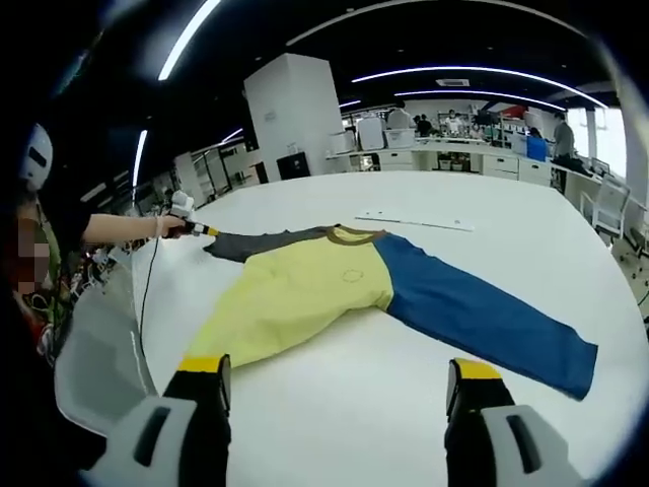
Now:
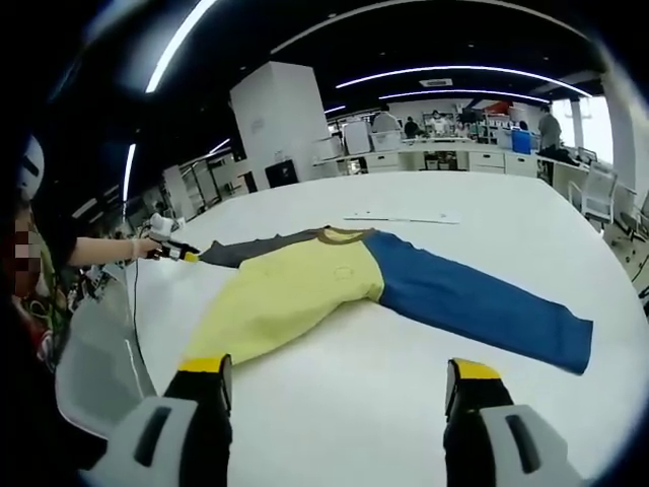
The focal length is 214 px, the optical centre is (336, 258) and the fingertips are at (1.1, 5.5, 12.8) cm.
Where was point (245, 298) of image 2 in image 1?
[250, 296]
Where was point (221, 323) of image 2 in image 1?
[224, 321]
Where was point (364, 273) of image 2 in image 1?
[373, 278]
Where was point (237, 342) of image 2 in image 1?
[241, 343]
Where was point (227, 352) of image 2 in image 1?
[226, 352]
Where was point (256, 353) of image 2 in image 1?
[259, 356]
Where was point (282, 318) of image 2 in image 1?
[287, 321]
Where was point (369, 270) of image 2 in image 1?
[379, 275]
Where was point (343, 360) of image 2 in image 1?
[347, 370]
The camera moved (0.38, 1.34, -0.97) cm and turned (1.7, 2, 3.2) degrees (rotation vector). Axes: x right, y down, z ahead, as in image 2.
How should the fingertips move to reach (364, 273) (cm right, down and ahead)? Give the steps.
Same point in image 1: (373, 278)
Lens distortion: small
With the camera's turn undone = (373, 278) rotated by (-1.7, -2, -3.2) degrees = (367, 282)
Parallax in y = 282 - 273 = 9 px, too small to triangulate
Depth by eye: about 32.7 cm
Right of the camera = (x - centre x) * depth / focal length = (364 - 336) * 32.7 / 214 = 4.3 cm
Down from the camera = (y - centre y) * depth / focal length = (273 - 258) * 32.7 / 214 = 2.3 cm
From the fingertips = (right, down, depth) - fingertips = (4.3, 2.3, 32.7) - (1.1, 5.5, 12.8) = (3.2, -3.2, 19.9) cm
Would closing now pinch that exact spot? no
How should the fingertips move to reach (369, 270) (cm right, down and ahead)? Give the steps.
Same point in image 1: (379, 275)
Lens distortion: small
With the camera's turn undone = (379, 275) rotated by (-1.7, -2, -3.2) degrees = (372, 279)
Parallax in y = 279 - 270 = 9 px, too small to triangulate
Depth by eye: about 33.2 cm
Right of the camera = (x - centre x) * depth / focal length = (369 - 336) * 33.2 / 214 = 5.1 cm
Down from the camera = (y - centre y) * depth / focal length = (270 - 258) * 33.2 / 214 = 1.9 cm
From the fingertips = (right, down, depth) - fingertips = (5.1, 1.9, 33.2) - (1.1, 5.5, 12.8) = (4.0, -3.6, 20.4) cm
Would closing now pinch that exact spot? no
